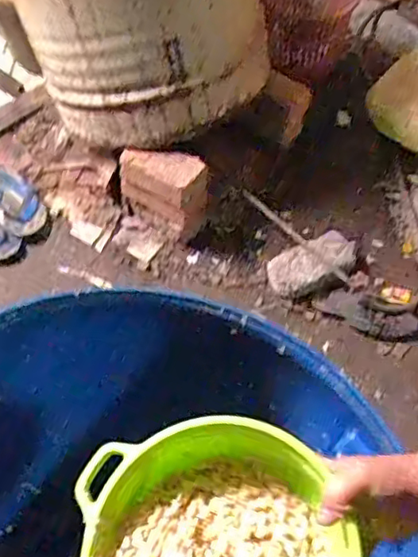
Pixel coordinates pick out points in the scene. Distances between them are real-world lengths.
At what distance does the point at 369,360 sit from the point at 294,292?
0.782 feet

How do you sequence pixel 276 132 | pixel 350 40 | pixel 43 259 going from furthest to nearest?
pixel 350 40 → pixel 276 132 → pixel 43 259

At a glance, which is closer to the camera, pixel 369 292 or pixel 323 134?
pixel 369 292

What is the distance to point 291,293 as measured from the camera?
1.44 meters

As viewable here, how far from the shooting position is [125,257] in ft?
4.99

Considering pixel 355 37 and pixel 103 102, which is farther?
pixel 355 37

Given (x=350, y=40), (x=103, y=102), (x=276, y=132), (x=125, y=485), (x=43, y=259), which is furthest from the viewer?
(x=350, y=40)

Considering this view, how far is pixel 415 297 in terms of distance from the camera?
55.10 inches

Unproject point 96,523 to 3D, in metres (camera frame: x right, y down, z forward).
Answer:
(-0.090, 0.196, 0.479)

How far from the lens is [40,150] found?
1719mm

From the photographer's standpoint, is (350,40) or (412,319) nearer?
(412,319)

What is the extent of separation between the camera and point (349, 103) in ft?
5.76

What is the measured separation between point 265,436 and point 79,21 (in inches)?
41.03

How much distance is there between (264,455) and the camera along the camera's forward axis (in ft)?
1.74

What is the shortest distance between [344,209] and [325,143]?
245mm

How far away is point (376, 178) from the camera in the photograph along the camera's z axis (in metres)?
1.73

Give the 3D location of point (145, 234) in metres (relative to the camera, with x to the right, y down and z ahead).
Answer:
(-0.168, -0.116, 1.550)

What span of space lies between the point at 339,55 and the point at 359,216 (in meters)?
0.78

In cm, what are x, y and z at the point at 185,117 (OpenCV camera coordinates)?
(-5.6, -38.0, 138.6)

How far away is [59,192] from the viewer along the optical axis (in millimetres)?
1647

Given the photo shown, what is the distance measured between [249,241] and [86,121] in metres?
0.51

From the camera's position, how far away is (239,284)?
4.828ft

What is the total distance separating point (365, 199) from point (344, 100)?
0.34 meters
